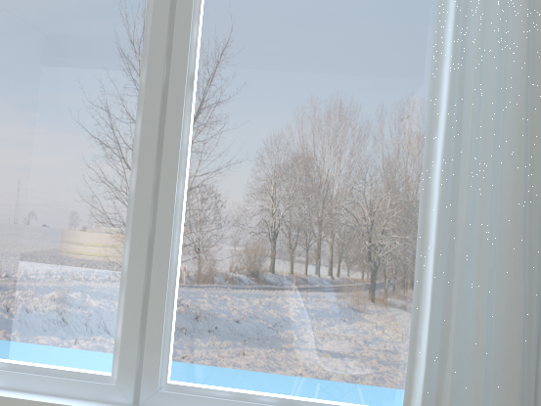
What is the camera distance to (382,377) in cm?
315

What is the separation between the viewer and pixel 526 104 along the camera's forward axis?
9.62 ft

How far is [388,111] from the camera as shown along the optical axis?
3.16m

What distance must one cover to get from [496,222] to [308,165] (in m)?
0.67

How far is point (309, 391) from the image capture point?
10.4 feet

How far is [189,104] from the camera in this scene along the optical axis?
10.5ft

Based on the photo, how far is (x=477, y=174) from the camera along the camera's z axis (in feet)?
9.68

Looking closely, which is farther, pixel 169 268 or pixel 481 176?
pixel 169 268

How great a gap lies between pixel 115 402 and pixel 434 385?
112cm

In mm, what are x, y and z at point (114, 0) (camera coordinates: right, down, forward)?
(-595, -776, 3237)

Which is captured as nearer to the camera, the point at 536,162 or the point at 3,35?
the point at 536,162

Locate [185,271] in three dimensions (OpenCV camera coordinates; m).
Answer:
(-0.31, 0.25, 3.20)

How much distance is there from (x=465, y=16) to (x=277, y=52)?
2.21 feet

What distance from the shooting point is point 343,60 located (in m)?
3.17

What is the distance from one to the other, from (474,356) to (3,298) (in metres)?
1.70

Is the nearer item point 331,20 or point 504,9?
point 504,9

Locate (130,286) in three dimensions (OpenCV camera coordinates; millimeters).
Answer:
(-513, 304, 3187)

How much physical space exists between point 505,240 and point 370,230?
18.4 inches

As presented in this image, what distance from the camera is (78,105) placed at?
3242 millimetres

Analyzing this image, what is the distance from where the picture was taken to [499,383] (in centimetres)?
291

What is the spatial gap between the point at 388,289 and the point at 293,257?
0.35 m
